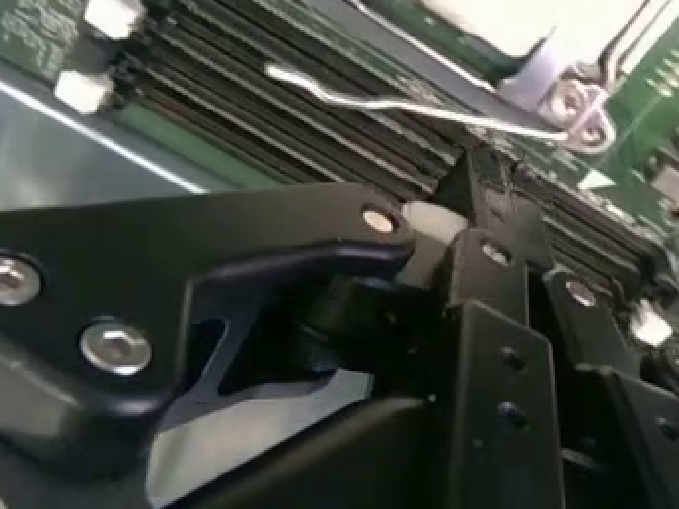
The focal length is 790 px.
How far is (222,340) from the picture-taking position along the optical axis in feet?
0.311

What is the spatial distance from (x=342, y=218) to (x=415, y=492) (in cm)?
4.3

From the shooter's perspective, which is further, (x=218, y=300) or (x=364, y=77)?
(x=364, y=77)

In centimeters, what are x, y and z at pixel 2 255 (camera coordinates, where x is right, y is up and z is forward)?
(-3.1, 0.0, 7.7)

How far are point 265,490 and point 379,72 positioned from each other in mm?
129

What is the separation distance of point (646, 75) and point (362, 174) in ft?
0.237

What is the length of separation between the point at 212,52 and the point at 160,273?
11.1 centimetres

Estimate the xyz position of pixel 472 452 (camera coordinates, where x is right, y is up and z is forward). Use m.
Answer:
(0.013, -0.019, 0.073)

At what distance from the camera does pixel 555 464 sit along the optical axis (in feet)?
0.251

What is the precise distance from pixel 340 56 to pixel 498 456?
125 millimetres

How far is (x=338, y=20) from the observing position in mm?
174

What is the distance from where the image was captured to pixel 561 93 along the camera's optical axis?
0.559 feet

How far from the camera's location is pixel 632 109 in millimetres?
177

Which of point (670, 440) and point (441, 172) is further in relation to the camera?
point (441, 172)

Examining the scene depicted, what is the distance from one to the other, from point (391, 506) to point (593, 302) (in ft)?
0.198

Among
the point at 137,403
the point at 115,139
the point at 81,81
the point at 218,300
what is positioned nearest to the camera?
the point at 137,403

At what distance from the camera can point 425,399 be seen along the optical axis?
0.089 metres

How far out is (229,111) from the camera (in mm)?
192

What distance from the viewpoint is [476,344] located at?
90mm

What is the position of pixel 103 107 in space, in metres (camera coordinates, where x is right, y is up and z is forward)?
(-0.053, 0.033, 0.184)

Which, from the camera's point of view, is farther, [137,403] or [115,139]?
[115,139]

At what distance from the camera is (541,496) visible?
0.072 meters

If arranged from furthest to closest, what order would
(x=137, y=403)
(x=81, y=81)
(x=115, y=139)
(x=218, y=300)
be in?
(x=115, y=139), (x=81, y=81), (x=218, y=300), (x=137, y=403)
